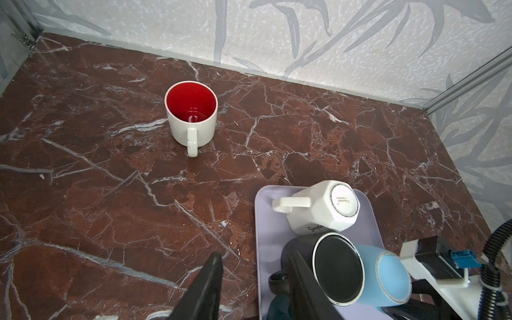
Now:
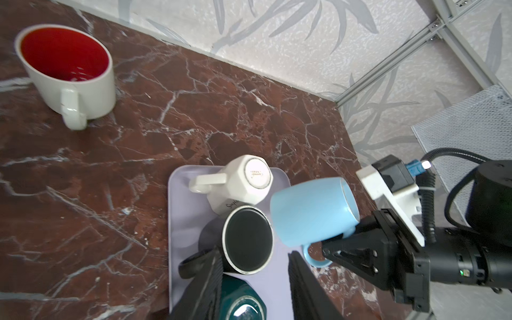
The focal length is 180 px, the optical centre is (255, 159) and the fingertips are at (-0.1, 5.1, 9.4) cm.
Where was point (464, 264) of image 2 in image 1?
out of view
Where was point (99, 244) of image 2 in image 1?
[206, 249]
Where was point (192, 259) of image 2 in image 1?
[281, 277]
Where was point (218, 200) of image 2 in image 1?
[299, 222]
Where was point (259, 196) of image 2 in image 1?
[346, 224]
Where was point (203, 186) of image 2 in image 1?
[286, 207]
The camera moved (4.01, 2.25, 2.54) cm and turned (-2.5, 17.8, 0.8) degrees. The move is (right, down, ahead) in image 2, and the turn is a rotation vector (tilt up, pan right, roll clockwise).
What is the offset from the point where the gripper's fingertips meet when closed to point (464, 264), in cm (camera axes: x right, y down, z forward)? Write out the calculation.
Same point in image 1: out of view, so can't triangulate
Depth ≈ 18.8 cm
Right of the camera ≈ 22.0 cm
Down from the camera ≈ 10.3 cm
Offset = (right, down, depth) - fingertips = (22.0, 10.3, 18.8) - (-0.1, 5.1, 9.4) = (22.1, 5.2, 9.4) cm
Between the fingers? no
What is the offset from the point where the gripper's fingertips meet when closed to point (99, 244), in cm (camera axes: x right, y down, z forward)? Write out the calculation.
Same point in image 1: (206, 249)
Lens distortion: small
Corrected for the turn = (206, 249) rotated by (2.5, -17.8, -0.8) degrees = (142, 253)
Parallax in x = 142 - 99 = 43 px
Pixels from centre = 142 - 255 = -113 px
Depth = (focal length × move right - pixels from centre × move ahead) / parallax = (180 × 4.01 - (-113) × 2.54) / 43 = (721.8 - (-287.02)) / 43 = 1008.82 / 43 = 23.5 cm
Right of the camera ≈ -20.4 cm
Down from the camera ≈ 10.4 cm
Offset = (right, down, depth) - fingertips = (-20.4, 10.4, 23.5) - (-0.1, 5.1, 9.4) = (-20.3, 5.3, 14.1) cm
Between the fingers? no
